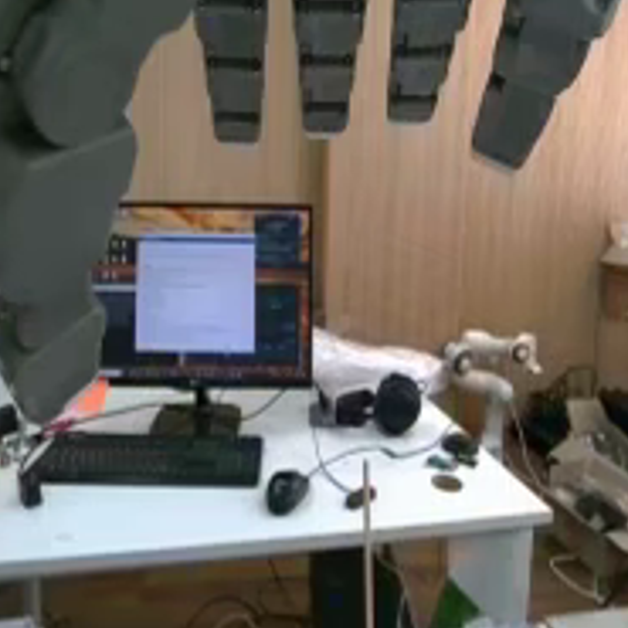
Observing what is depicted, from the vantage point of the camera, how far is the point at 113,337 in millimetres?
1053

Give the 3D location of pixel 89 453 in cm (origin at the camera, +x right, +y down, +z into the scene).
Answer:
(-44.7, 20.9, 92.1)

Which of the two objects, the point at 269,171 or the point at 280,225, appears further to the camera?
the point at 269,171

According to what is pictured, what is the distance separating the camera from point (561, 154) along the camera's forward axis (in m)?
2.83

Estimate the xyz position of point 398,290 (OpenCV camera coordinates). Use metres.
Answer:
(0.477, -0.103, 2.640)

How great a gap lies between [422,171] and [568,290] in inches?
46.11

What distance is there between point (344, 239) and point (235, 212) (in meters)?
1.50

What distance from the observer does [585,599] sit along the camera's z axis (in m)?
2.00

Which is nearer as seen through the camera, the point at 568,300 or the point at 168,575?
the point at 168,575

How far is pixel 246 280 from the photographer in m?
1.07

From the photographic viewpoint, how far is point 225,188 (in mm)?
2384

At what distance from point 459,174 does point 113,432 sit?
221.7 cm

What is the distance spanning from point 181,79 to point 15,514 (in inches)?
74.48

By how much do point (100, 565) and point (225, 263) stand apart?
538mm

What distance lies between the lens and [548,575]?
2101 mm

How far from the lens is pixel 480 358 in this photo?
9.020 feet

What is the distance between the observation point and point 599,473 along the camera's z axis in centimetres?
219.0

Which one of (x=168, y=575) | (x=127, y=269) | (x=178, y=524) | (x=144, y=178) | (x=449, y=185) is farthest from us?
(x=449, y=185)

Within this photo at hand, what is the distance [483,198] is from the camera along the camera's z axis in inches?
107.04

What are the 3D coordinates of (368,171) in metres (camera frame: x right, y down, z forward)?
(0.293, -0.583, 2.505)

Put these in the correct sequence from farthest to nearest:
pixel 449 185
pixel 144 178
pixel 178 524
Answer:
pixel 449 185 > pixel 144 178 > pixel 178 524

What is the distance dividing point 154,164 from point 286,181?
0.68 meters

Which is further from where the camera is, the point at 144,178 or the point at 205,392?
the point at 144,178
